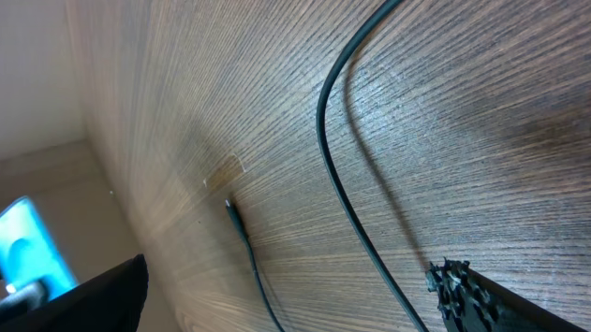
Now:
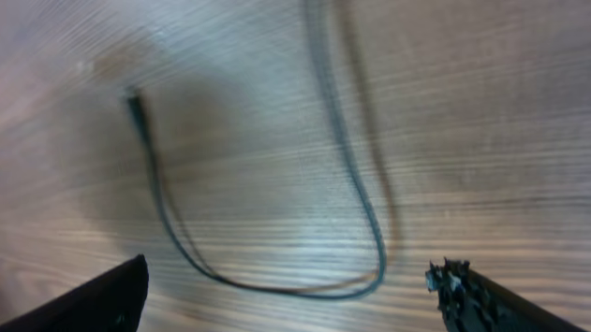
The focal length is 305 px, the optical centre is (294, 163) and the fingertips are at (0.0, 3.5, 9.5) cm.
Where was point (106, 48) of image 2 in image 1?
[216, 170]
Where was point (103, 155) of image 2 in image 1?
[225, 246]
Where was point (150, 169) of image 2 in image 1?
[251, 260]
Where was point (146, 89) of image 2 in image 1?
[239, 198]
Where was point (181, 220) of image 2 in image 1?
[281, 305]
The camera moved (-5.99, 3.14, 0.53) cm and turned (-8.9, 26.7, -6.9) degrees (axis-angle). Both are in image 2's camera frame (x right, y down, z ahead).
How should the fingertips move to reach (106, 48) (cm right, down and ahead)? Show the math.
Match in image 1: (216, 170)
Lens distortion: small
Without the rotation = (216, 170) rotated by (8.9, -26.7, 6.9) degrees = (29, 94)
Parallax in x = 29 − 106 = -77 px
Pixels from centre = 29 − 294 = -265 px
Depth = (focal length × move right − pixels from centre × move ahead) ÷ parallax = (305 × (-5.99) − (-265) × 0.53) ÷ (-77) = (-1826.95 − (-140.45)) ÷ (-77) = -1686.5 ÷ (-77) = 21.9 cm
Right of the camera ≈ -13.7 cm
Down from the camera ≈ -8.4 cm
Offset = (right, down, depth) − fingertips = (-13.7, -8.4, 21.9) − (0.0, 3.5, 9.5) = (-13.7, -11.9, 12.4) cm
If I closed now, would that point be between the fingertips? no
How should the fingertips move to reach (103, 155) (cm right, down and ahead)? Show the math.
Match in image 1: (225, 246)
Lens distortion: small
Without the rotation = (225, 246) rotated by (8.9, -26.7, 6.9) degrees = (39, 190)
Parallax in x = 39 − 103 = -64 px
Pixels from centre = 39 − 294 = -255 px
Depth = (focal length × move right − pixels from centre × move ahead) ÷ parallax = (305 × (-5.99) − (-255) × 0.53) ÷ (-64) = (-1826.95 − (-135.15)) ÷ (-64) = -1691.8 ÷ (-64) = 26.4 cm
Right of the camera = (x − centre x) × depth ÷ focal length = (103 − 294) × 26.4 ÷ 305 = -16.5 cm
Down from the camera = (y − centre y) × depth ÷ focal length = (155 − 163) × 26.4 ÷ 305 = -0.7 cm
Offset = (right, down, depth) − fingertips = (-16.5, -0.7, 26.4) − (0.0, 3.5, 9.5) = (-16.5, -4.2, 16.9) cm
If I closed now, would that point be between the fingertips? no
